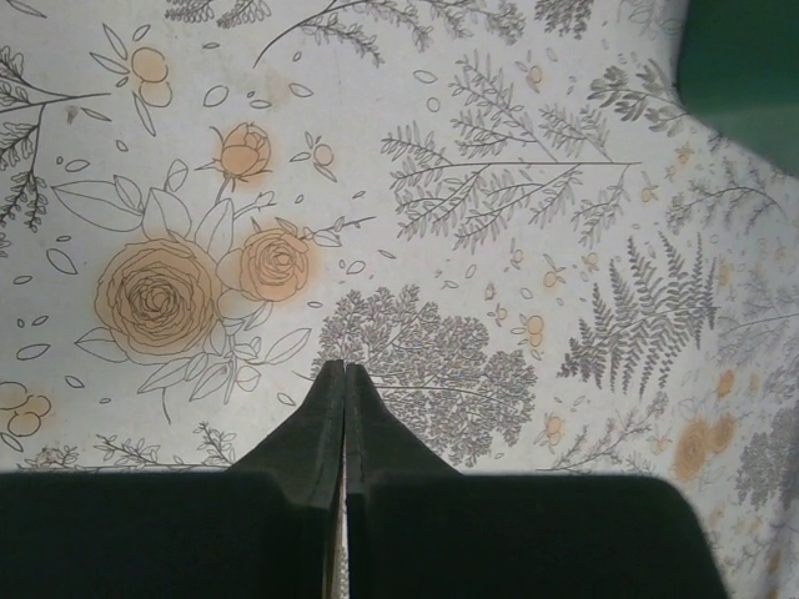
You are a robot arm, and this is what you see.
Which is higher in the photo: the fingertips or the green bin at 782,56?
the green bin at 782,56
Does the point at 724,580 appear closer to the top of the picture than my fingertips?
no
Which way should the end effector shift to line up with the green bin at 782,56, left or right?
right
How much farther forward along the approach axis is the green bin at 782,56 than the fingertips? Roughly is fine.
7 in
